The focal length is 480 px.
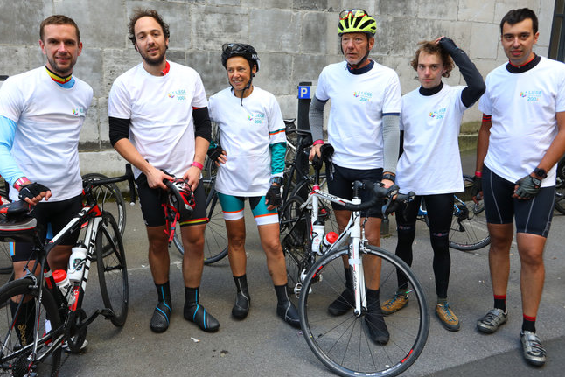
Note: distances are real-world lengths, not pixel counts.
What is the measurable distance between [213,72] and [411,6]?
3.50 metres

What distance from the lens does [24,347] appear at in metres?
2.41

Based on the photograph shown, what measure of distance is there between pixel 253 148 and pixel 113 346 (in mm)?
1681

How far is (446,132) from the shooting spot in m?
3.37

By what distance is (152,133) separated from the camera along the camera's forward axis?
126 inches

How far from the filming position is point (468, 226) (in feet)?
18.6

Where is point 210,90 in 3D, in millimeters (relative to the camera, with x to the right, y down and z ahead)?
(-1035, -1405, 6780)

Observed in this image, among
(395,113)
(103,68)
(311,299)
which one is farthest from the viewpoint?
(103,68)

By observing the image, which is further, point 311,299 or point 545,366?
point 311,299

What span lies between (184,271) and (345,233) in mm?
1243

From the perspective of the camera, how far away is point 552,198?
3192mm

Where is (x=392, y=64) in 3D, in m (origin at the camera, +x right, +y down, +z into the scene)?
(1.81, -2.04, 7.83)

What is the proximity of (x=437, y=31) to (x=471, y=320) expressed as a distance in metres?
5.83

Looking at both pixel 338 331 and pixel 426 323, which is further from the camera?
pixel 338 331

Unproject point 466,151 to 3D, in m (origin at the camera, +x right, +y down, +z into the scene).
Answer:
(3.40, -0.68, 8.83)

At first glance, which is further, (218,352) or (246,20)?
(246,20)

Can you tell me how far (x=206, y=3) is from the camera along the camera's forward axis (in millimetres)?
6514

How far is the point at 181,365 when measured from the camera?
304 centimetres

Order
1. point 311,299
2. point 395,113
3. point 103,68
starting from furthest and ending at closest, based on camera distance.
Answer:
point 103,68 → point 311,299 → point 395,113

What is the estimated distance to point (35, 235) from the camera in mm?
2481

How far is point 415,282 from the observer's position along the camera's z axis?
2807mm

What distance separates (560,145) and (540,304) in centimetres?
156

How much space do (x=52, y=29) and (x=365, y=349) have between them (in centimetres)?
284
